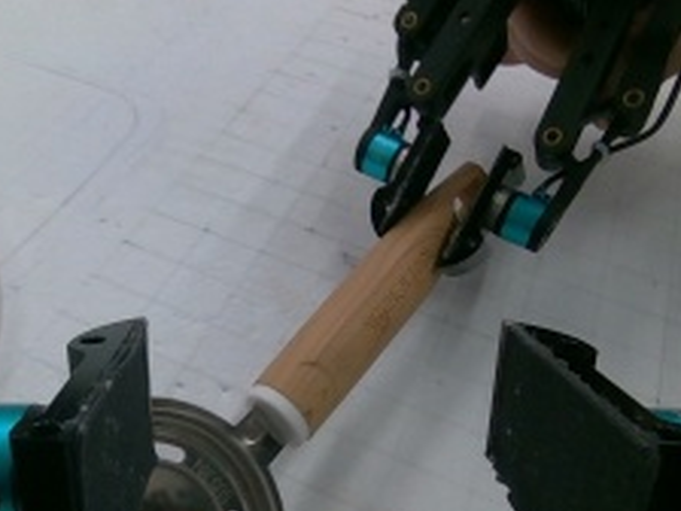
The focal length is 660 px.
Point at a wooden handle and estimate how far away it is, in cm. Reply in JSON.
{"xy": [323, 360], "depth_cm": 17.1}
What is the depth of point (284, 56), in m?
0.333
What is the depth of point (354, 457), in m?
0.195
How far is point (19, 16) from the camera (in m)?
0.345
